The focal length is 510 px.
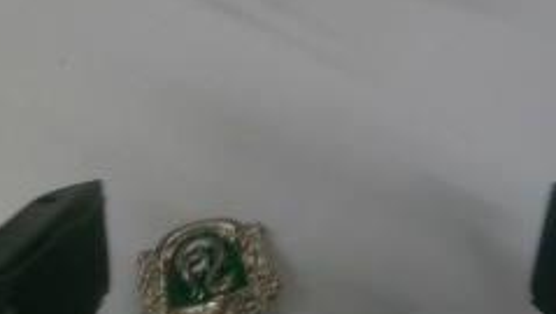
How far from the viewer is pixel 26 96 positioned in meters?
0.158

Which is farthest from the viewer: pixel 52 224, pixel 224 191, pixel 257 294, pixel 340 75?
pixel 340 75

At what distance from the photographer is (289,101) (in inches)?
6.18

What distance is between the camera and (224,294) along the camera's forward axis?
11.2 cm

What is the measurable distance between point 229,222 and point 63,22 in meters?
0.098

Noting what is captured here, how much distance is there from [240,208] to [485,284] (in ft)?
0.219

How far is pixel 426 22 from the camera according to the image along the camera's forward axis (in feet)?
0.567

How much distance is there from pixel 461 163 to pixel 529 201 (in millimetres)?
20

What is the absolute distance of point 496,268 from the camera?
5.15 inches

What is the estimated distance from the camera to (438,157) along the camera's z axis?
0.483ft

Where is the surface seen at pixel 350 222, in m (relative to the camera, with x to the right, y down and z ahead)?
(0.020, 0.018, 0.137)

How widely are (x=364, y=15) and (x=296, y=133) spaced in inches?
2.09

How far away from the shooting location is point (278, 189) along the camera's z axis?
14.2cm

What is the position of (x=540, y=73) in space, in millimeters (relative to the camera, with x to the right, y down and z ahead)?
(83, -26, 162)

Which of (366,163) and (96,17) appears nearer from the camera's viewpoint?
(366,163)

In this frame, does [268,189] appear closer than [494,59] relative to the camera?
Yes

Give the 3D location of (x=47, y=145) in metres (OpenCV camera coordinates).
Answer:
(-0.069, -0.003, 0.150)

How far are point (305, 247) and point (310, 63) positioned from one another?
0.062 metres

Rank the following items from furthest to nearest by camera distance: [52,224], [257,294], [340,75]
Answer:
[340,75] → [257,294] → [52,224]

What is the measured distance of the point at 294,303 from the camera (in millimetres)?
126

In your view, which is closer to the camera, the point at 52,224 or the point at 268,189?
the point at 52,224

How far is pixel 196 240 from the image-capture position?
12.6 cm

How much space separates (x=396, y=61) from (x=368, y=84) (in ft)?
0.044
